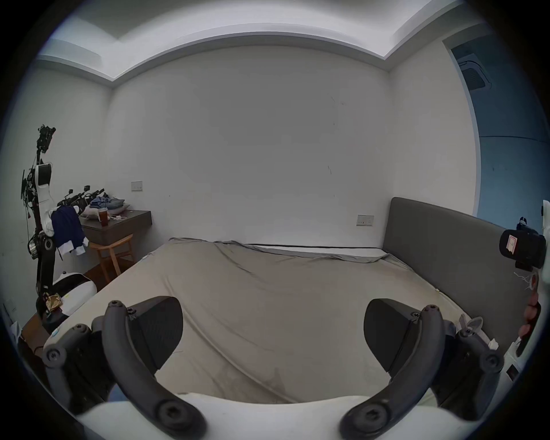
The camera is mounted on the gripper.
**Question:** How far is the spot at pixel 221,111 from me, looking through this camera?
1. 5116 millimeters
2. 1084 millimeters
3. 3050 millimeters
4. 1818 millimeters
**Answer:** 2. 1084 millimeters

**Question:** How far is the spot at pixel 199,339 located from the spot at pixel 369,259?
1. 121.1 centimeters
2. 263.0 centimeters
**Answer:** 1. 121.1 centimeters

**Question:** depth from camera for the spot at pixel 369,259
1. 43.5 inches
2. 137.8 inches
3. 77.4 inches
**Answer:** 1. 43.5 inches

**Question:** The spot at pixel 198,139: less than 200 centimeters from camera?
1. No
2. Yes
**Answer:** 2. Yes

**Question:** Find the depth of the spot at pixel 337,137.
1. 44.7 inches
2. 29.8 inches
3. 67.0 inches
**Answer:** 1. 44.7 inches

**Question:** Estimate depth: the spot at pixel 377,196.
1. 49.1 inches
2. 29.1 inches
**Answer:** 1. 49.1 inches

